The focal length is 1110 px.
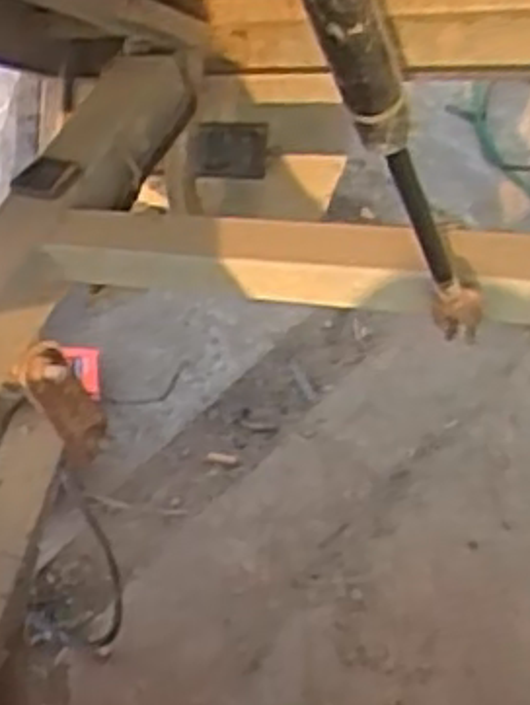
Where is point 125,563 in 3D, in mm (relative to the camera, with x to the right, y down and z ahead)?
(-145, 217, 1145)

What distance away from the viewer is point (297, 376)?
136.1 centimetres

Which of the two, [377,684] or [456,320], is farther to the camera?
[377,684]

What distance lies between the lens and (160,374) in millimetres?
1339

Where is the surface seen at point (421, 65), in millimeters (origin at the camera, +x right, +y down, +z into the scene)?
(127, -237, 924)

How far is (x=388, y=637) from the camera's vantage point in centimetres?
109.0

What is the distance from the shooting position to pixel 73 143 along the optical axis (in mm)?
750

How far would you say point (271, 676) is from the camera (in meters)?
1.057

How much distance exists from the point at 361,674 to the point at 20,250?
0.568 meters

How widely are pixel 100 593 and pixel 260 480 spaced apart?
221mm

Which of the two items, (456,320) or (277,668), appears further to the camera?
(277,668)

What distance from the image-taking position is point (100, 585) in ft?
3.689

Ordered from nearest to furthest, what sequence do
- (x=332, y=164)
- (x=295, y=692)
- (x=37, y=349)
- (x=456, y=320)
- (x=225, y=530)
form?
(x=456, y=320) → (x=37, y=349) → (x=332, y=164) → (x=295, y=692) → (x=225, y=530)

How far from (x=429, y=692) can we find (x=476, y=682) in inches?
1.87

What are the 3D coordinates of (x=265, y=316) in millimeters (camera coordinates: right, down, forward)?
(-1, -45, 1385)

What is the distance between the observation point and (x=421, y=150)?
168.6 centimetres

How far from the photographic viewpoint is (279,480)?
123.5 cm

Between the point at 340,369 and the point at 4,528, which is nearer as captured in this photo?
the point at 4,528

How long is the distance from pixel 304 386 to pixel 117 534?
31.4 cm

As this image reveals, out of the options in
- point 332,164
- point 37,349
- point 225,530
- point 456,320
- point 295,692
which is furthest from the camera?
point 225,530

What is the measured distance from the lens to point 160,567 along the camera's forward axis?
1.146 meters

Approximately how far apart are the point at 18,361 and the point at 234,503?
564 mm

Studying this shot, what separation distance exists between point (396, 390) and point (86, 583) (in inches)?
18.04
